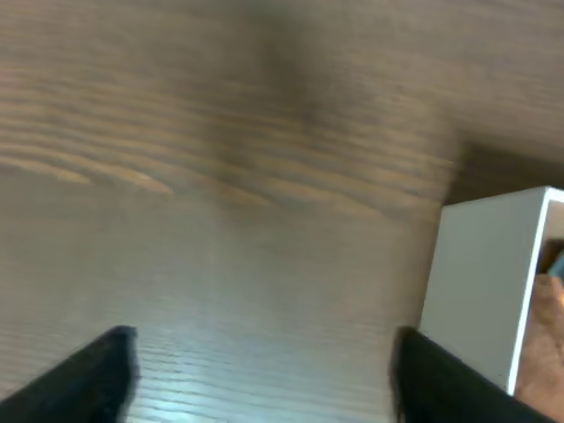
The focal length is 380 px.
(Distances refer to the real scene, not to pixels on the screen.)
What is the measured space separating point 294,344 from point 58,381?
0.231 m

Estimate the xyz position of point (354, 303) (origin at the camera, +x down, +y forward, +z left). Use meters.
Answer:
(0.068, 0.287, -0.053)

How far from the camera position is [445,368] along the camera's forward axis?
0.073 m

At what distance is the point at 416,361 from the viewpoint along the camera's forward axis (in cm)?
8.2

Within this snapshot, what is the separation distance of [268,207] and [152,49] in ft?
0.493

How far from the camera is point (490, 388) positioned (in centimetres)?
6.7

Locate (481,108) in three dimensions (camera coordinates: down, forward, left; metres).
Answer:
(-0.083, 0.317, -0.160)

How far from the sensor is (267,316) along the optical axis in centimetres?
27.8

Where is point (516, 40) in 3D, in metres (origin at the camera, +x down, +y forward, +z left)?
(-0.142, 0.327, -0.194)

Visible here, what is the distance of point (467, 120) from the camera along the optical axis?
0.314 meters

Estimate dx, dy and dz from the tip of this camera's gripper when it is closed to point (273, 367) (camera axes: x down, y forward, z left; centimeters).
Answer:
(7.8, 18.0, 0.0)

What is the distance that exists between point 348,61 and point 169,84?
14.1 centimetres

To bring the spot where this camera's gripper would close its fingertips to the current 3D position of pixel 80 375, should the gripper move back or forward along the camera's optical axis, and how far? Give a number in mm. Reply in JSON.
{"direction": "back", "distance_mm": 29}

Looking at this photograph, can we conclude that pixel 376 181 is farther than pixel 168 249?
Yes

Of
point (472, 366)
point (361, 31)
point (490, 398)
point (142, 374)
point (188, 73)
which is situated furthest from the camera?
point (361, 31)

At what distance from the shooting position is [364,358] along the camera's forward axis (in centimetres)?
28.4

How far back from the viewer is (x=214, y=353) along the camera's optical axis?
0.886 feet

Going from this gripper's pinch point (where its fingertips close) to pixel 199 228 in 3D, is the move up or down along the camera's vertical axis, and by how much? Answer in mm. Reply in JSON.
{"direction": "up", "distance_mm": 21}

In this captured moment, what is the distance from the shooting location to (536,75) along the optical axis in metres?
0.327

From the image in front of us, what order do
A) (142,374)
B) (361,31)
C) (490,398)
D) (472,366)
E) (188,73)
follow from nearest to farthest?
(490,398)
(472,366)
(142,374)
(188,73)
(361,31)

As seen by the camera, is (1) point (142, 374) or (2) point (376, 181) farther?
(2) point (376, 181)

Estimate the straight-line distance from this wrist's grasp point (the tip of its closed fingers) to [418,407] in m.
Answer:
0.039

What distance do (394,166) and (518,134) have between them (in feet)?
0.359

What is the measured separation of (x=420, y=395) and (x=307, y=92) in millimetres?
255

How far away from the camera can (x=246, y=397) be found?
0.886ft

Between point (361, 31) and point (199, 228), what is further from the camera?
point (361, 31)

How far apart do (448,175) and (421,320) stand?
0.114 metres
